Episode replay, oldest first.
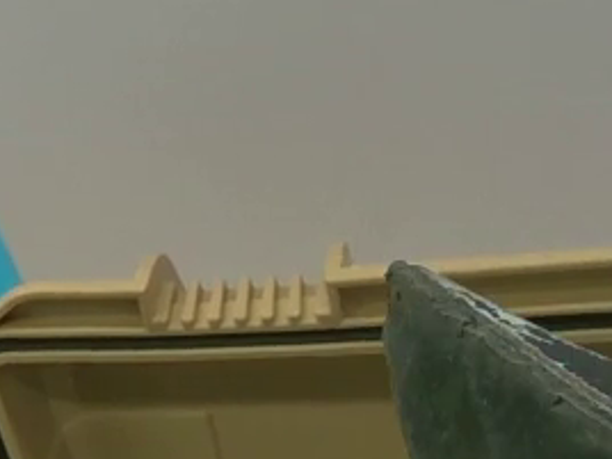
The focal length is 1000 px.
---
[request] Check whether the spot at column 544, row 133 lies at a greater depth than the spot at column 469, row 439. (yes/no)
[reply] Yes.
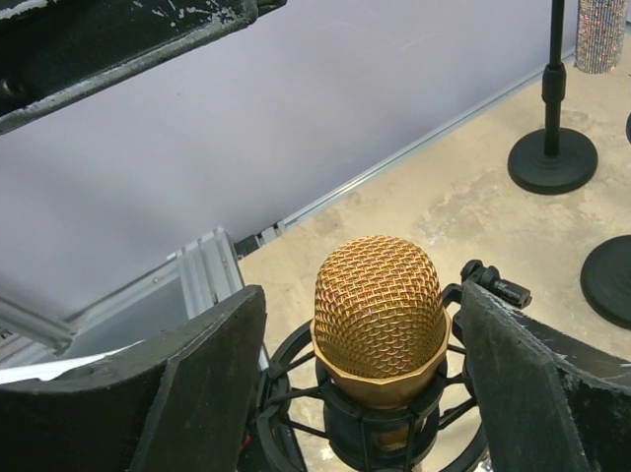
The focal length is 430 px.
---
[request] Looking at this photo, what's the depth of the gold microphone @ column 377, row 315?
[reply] 128 millimeters.
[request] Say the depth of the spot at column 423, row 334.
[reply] 132 millimeters.
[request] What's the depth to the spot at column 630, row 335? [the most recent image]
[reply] 386 millimeters.
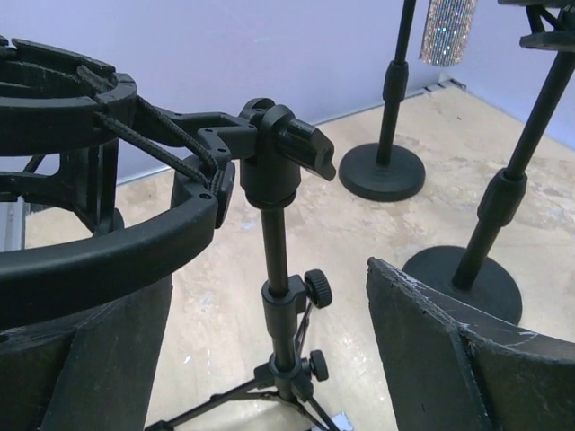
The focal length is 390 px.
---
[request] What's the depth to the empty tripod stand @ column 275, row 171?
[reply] 143 millimeters.
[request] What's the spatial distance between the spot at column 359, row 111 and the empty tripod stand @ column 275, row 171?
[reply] 571 millimeters.
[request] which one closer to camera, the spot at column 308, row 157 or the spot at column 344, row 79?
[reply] The spot at column 308, row 157.
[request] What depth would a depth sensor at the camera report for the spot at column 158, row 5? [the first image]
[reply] 635 millimeters.
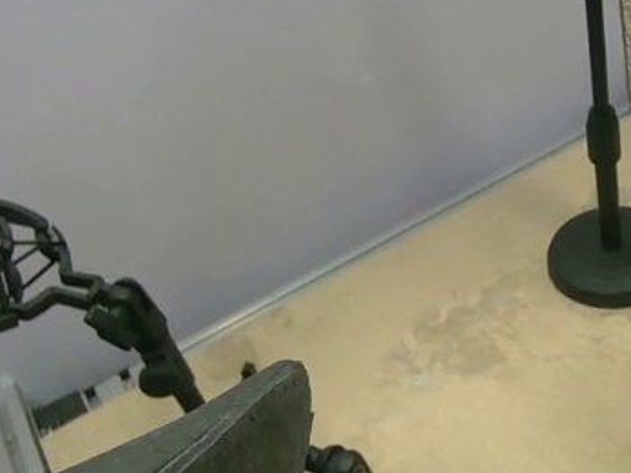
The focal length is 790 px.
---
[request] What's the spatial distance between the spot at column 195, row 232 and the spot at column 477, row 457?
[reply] 323 millimeters.
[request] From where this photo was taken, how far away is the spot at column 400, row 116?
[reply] 751 millimeters.
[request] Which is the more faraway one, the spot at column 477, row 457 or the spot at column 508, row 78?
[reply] The spot at column 508, row 78.
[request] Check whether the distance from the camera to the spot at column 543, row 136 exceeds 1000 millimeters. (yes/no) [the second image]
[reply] No.
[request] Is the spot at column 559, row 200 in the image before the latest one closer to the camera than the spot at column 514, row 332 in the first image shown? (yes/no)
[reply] No.
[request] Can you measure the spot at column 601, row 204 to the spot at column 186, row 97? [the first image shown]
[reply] 282 millimeters.
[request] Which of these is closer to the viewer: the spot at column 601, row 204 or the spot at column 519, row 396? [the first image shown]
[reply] The spot at column 519, row 396.
